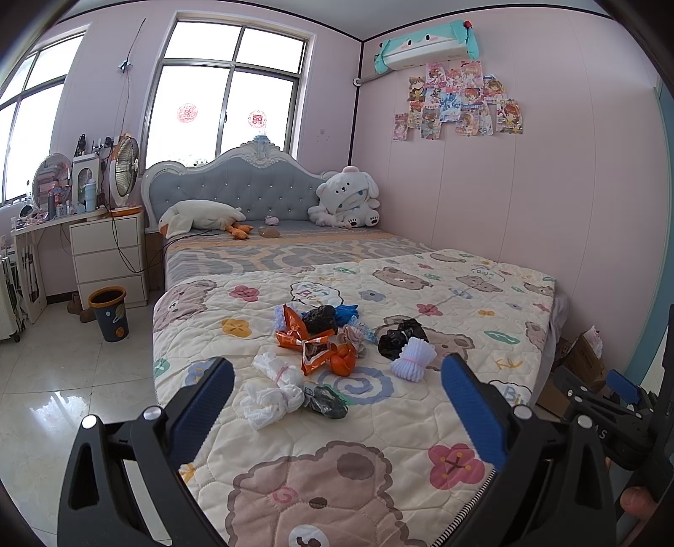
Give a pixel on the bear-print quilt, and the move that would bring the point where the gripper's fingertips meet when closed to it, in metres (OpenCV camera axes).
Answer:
[421, 421], offset (0.124, 0.162, 0.197)

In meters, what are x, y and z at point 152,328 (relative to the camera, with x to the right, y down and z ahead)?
(-1.189, 0.269, 1.342)

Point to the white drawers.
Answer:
[110, 257]

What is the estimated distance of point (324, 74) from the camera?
2.077m

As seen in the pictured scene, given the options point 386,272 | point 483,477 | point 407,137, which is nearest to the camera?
point 483,477

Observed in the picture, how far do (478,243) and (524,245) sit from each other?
1.204 feet

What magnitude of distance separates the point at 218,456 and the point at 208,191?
2068 mm

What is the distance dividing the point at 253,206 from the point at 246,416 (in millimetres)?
2103

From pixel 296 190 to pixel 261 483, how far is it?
2381 millimetres

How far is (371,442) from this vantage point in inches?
11.24

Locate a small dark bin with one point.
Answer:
(108,314)

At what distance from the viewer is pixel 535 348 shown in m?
0.541

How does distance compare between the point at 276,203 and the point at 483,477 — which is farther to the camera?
the point at 276,203

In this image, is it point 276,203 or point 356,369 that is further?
point 276,203

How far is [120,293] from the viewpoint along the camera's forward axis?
1186 millimetres

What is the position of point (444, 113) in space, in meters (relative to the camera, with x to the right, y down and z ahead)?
(0.874, -1.412, 1.639)

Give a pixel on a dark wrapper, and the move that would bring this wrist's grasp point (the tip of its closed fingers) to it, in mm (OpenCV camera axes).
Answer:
(327,400), offset (-12, 106, 169)

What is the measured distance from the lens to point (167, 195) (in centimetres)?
161.9

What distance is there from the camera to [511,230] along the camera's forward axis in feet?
4.764

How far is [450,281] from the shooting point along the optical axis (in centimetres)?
109.0

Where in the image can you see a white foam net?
(413,358)

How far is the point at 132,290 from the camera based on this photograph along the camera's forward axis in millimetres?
1438
